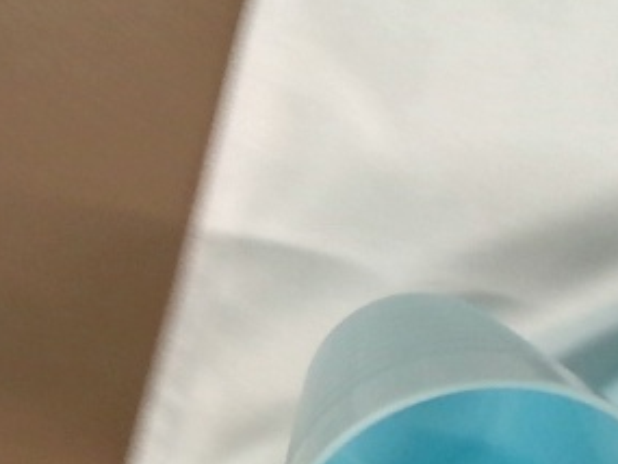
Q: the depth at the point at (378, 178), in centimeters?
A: 24.8cm.
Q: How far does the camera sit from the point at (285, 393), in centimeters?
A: 25.9cm.
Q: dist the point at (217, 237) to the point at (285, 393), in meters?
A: 0.053m.
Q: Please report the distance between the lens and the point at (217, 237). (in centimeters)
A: 25.0cm.
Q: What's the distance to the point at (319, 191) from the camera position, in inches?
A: 9.8in.
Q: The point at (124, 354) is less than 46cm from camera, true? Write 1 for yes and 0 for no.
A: 1
